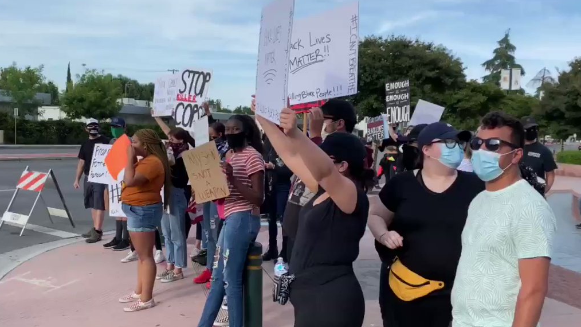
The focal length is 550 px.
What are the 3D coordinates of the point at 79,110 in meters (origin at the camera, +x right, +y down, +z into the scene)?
(-19.35, -4.87, 50.38)

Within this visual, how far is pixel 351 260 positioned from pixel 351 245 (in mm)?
84

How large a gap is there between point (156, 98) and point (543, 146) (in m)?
5.24

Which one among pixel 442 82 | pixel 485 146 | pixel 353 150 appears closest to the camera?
pixel 485 146

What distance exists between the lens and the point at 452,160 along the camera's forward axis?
3168 millimetres

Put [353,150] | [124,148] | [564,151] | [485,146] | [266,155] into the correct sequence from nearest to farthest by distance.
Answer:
[485,146], [353,150], [124,148], [266,155], [564,151]

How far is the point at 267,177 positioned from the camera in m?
7.32

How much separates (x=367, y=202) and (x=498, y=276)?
0.78 meters

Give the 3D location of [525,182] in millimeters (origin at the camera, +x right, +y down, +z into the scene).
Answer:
(997, 82, 2386)

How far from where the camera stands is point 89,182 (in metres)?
8.44

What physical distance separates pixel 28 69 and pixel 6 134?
946cm

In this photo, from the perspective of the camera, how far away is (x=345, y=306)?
2.77 meters

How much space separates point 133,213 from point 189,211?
5.67 ft

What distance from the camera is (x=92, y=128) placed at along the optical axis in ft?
27.6

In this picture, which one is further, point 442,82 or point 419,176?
point 442,82

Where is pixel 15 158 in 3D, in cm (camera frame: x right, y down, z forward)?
(-1364, -27, 2704)

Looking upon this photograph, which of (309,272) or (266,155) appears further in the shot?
(266,155)

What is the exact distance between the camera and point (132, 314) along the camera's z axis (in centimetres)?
550

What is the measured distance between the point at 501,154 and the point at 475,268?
1.67 feet

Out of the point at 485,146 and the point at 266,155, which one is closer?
the point at 485,146

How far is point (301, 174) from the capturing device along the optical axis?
2.95 m

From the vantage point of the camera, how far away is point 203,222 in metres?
6.88

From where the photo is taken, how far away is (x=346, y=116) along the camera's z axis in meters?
3.59
